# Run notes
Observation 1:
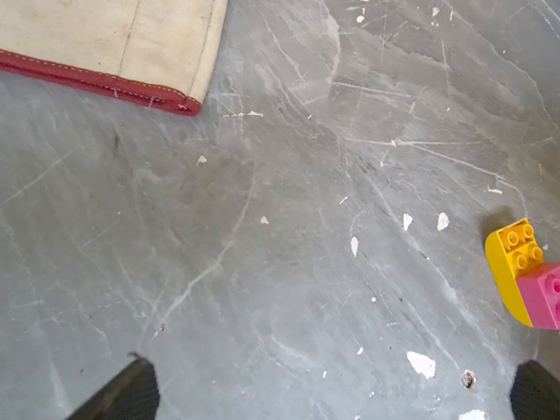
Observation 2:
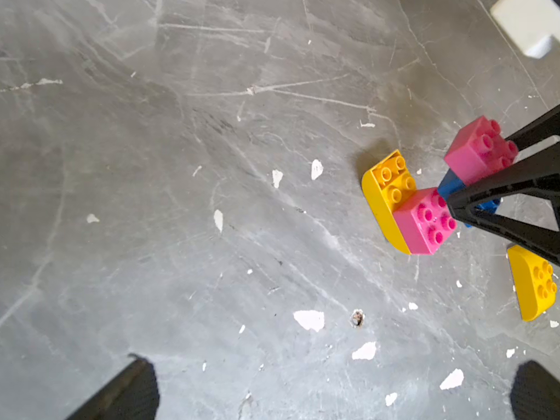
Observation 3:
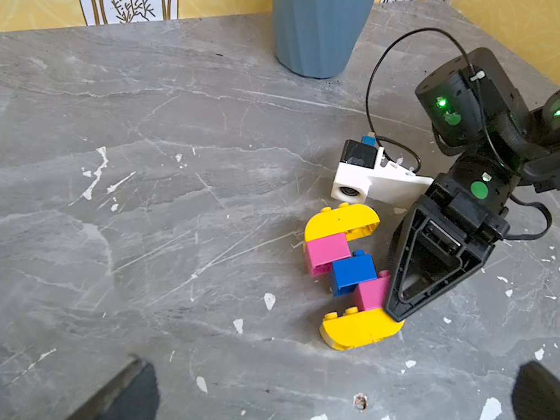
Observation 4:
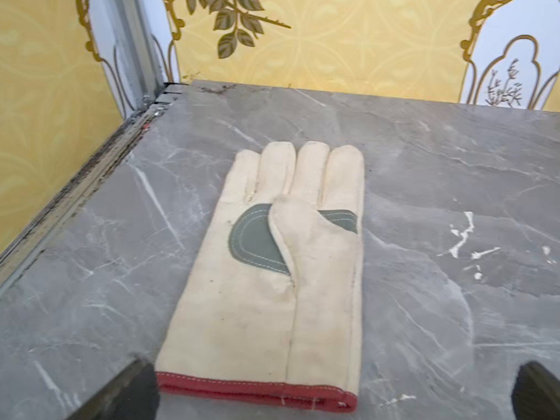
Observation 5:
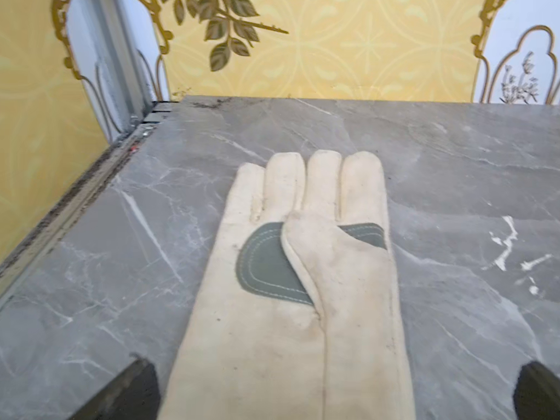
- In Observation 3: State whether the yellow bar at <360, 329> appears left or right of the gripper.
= right
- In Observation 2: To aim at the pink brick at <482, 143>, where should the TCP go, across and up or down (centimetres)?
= 8.8 right, then 0.7 up
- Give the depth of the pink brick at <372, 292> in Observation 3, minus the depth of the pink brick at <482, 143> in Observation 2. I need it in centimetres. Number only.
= 6.4
